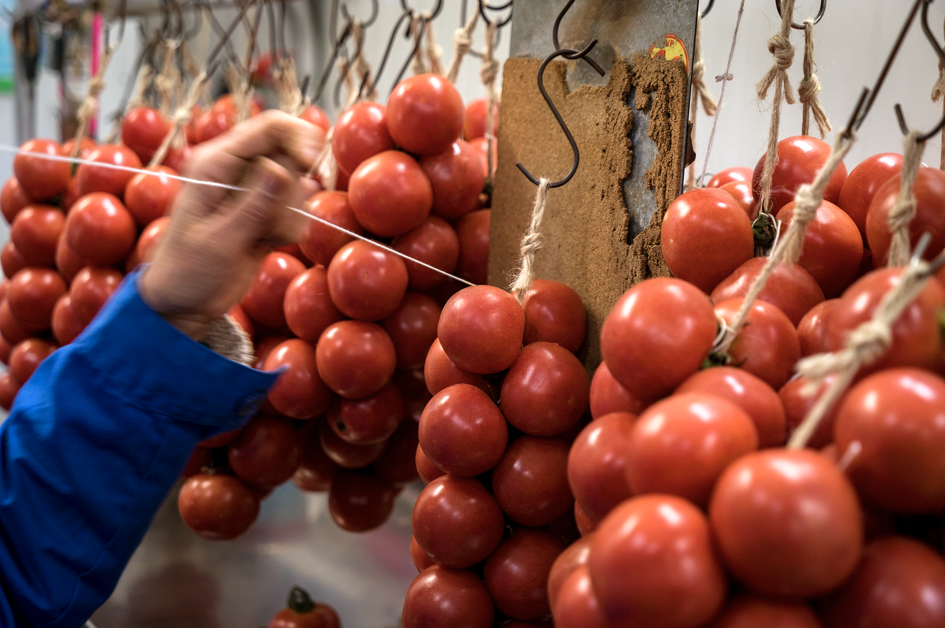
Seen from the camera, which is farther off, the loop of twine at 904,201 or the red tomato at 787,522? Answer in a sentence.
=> Seen from the camera, of the loop of twine at 904,201 and the red tomato at 787,522 the further one is the loop of twine.
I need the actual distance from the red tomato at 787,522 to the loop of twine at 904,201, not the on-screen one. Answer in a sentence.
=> From the red tomato at 787,522 to the loop of twine at 904,201 it is 16.5 cm.
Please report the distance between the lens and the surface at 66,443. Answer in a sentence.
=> The range from the camera to the surface at 66,443 is 57.5 cm.
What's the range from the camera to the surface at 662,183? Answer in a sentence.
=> Measured from the camera, the surface at 662,183 is 57.5 cm away.
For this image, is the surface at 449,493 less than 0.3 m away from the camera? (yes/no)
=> No.
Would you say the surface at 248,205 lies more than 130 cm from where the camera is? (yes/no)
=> No.
